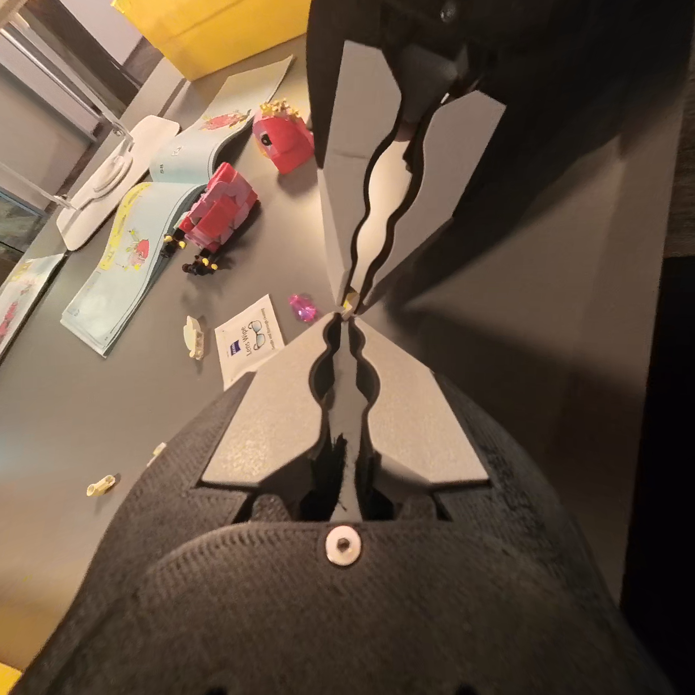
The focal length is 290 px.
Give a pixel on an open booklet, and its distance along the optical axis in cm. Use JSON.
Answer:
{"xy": [124, 263], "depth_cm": 30.9}

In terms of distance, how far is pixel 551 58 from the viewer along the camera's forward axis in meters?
0.104

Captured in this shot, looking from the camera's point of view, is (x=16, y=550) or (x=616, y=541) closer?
(x=616, y=541)

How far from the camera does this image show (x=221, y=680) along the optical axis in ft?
0.122

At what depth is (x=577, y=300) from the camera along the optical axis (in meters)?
0.131

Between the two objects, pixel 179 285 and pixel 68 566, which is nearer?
pixel 68 566

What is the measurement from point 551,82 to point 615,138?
0.079m

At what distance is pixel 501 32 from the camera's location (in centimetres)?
9.9

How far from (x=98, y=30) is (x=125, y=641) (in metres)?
5.388

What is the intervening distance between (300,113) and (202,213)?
5.96 inches

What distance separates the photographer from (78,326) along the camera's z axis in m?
0.306

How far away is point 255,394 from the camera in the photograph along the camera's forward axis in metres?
0.087

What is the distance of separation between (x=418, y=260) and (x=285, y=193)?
0.481 feet

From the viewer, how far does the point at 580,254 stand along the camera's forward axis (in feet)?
0.453

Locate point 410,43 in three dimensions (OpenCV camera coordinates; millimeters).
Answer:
(24, -114, 110)

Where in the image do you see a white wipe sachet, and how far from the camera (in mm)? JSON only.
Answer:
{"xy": [250, 338], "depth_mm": 200}

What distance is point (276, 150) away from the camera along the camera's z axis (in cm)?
24.3

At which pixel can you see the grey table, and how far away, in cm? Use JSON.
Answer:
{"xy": [489, 338], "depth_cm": 14.1}

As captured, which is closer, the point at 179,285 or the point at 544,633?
the point at 544,633

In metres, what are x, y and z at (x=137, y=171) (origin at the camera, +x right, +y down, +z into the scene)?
(-0.285, -0.238, 0.396)
